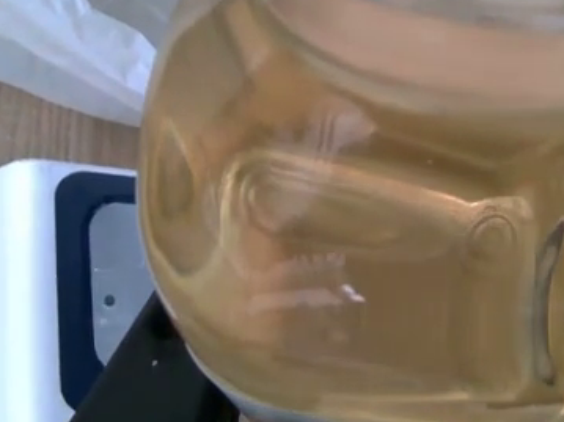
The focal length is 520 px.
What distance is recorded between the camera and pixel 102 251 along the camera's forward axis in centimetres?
19.4

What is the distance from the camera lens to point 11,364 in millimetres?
171

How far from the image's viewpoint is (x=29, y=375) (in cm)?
16.8

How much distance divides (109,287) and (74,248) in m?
0.018

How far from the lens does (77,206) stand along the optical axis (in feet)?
0.623

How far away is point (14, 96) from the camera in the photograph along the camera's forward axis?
244mm

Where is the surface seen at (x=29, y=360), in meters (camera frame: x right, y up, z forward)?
(-0.077, -0.046, 0.169)

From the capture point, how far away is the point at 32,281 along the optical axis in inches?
6.89

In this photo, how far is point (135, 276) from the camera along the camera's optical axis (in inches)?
7.90

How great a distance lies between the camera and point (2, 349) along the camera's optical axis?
175 millimetres

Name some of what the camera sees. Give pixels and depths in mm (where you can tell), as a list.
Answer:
- bottle (456, 240)
- scanner (24, 303): 174 mm

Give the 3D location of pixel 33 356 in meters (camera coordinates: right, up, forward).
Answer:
(-0.076, -0.045, 0.169)
